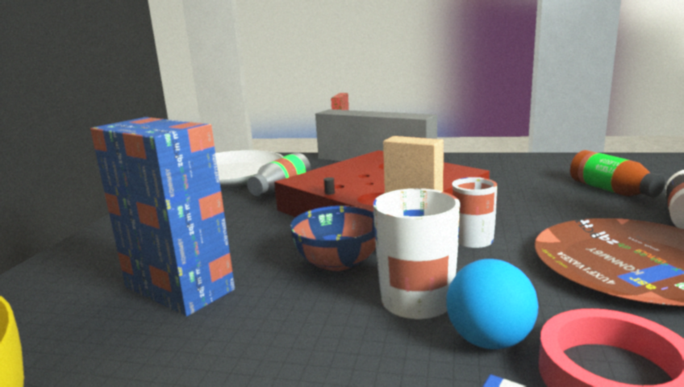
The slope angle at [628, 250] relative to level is 0 degrees.
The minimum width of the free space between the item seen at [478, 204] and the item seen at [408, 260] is 9 cm.
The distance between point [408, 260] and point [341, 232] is 17 cm.
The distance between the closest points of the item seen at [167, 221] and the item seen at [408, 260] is 14 cm.
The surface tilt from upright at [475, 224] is 1 degree.
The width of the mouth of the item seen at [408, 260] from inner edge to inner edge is 7 cm.
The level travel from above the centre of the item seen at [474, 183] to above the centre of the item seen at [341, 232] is 16 cm.
